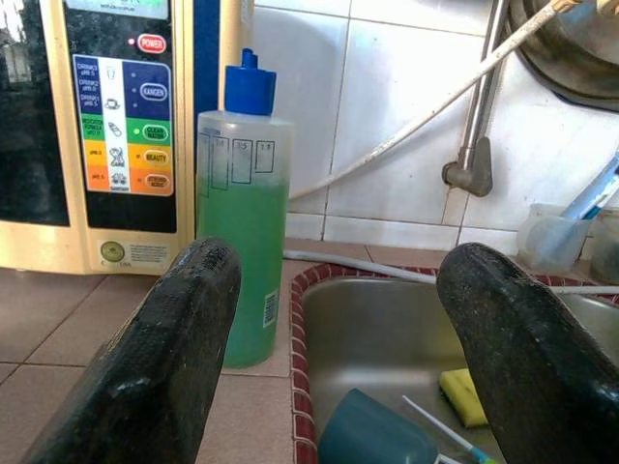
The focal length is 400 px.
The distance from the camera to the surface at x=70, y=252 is 12.5 inches.
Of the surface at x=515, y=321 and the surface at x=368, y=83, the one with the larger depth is the surface at x=368, y=83.
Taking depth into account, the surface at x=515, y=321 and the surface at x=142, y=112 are 11.3 inches apart.
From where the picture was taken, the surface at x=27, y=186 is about 11.8 inches away.
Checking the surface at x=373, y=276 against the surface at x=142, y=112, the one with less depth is the surface at x=142, y=112.
